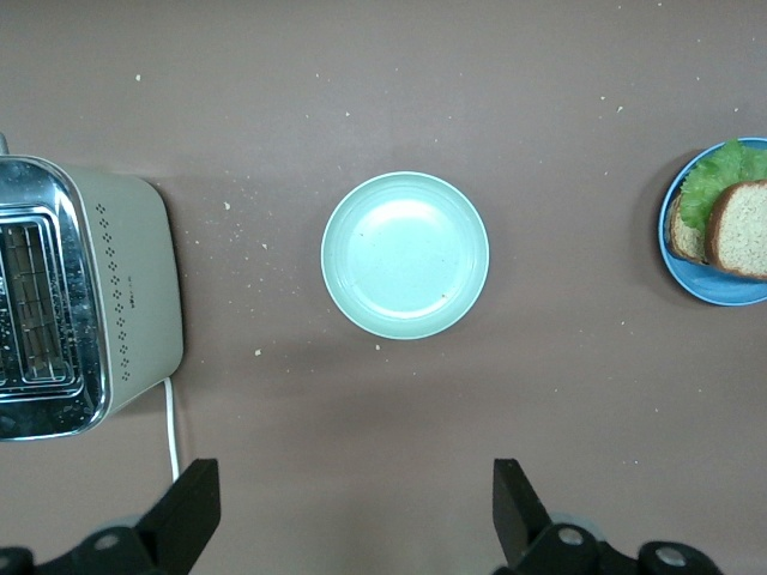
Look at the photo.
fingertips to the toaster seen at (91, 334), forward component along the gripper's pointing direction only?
Approx. 24 cm.
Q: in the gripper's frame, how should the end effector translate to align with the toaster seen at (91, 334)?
25 cm to the left and 0 cm up to line up with the toaster seen at (91, 334).
